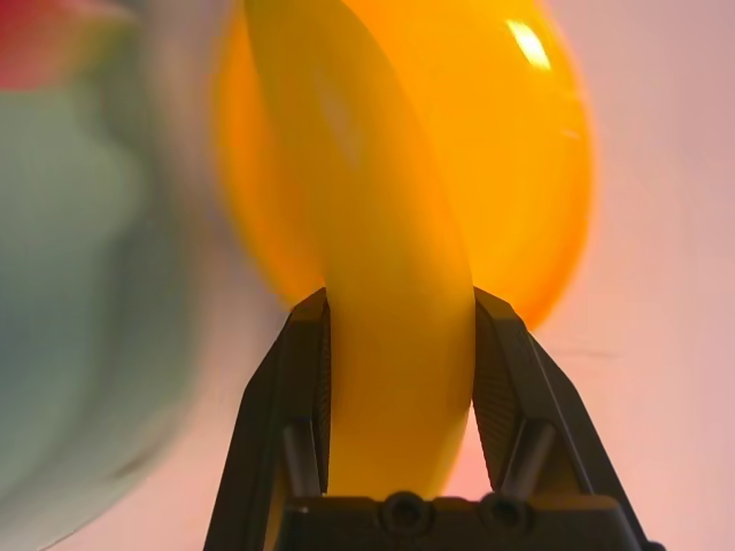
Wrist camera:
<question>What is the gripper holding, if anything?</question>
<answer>A yellow banana</answer>
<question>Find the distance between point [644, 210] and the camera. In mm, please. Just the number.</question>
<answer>285</answer>
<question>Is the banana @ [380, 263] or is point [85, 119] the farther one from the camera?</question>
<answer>point [85, 119]</answer>
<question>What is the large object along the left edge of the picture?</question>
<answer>It is a pale green, rounded object that resembles a bowl.</answer>
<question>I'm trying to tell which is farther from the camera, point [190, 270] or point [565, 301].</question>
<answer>point [565, 301]</answer>
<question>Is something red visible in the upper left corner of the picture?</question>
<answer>Yes, part of a blurry red object is visible there.</answer>
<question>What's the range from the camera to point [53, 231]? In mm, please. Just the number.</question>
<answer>144</answer>
